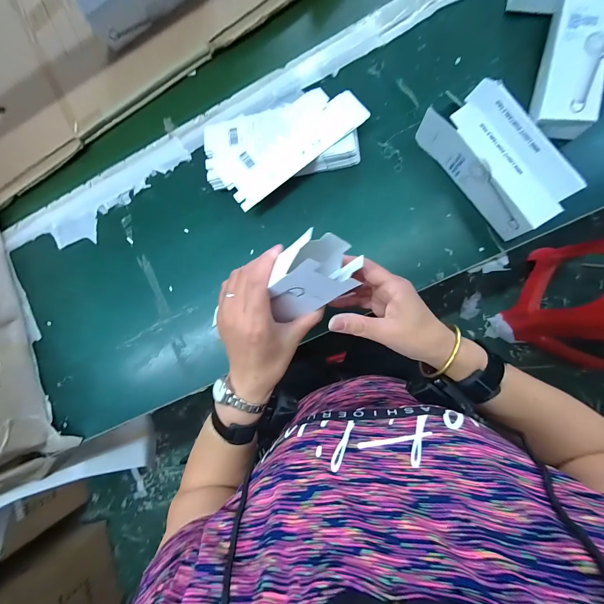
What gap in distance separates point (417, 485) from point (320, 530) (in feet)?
0.242

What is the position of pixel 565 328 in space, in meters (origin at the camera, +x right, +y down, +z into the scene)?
(0.836, 0.085, 0.852)

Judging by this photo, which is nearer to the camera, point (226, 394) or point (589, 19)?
point (226, 394)

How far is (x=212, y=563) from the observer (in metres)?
0.181

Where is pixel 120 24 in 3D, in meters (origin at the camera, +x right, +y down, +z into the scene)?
(-0.312, -0.477, 0.461)

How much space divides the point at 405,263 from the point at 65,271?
625mm

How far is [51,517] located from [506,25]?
209.3cm

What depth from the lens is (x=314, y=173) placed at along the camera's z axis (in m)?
0.434

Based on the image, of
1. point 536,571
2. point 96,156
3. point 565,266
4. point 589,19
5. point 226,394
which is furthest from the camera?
point 565,266

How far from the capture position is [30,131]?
0.515 metres

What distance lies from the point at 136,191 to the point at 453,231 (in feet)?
1.785

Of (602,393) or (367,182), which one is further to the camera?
(602,393)

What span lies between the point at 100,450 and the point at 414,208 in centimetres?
108.0

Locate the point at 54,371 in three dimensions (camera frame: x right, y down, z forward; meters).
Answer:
(-0.473, 0.133, 0.512)

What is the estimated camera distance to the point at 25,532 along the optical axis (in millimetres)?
1093

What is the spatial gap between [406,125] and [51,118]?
25.69 inches

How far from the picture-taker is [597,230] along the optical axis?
1003mm

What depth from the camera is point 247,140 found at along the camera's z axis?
0.435 meters

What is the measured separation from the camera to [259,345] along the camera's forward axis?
0.256 metres

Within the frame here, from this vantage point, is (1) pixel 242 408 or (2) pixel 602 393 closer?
(1) pixel 242 408

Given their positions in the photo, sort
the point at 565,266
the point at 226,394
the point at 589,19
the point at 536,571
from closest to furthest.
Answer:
the point at 536,571
the point at 226,394
the point at 589,19
the point at 565,266

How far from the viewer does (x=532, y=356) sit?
3.384 feet

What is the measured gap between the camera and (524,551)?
0.149 metres
